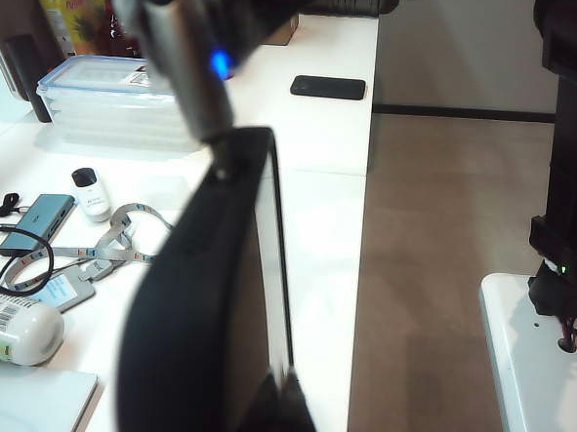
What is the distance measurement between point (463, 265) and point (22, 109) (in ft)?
4.645

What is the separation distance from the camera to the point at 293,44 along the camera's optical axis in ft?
4.007

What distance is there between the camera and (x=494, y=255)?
64.08 inches

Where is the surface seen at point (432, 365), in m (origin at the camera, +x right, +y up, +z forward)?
(0.427, -0.444, 1.308)

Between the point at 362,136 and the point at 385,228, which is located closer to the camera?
the point at 362,136

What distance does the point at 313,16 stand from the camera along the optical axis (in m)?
1.388

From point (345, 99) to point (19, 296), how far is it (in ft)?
2.345

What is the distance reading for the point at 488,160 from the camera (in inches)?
82.40

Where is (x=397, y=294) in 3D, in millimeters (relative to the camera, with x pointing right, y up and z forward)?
(375, -268, 1507)

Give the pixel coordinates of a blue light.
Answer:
(221,63)

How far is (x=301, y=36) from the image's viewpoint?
4.129 feet

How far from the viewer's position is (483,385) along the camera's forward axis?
1.256m

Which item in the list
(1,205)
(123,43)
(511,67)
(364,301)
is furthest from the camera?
(511,67)

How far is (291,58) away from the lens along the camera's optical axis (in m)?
1.150

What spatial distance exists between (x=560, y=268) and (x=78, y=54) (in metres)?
0.965

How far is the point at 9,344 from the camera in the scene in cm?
47.2

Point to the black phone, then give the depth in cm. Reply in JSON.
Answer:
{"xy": [328, 88], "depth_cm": 99.5}

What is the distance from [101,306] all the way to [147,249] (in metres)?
0.105
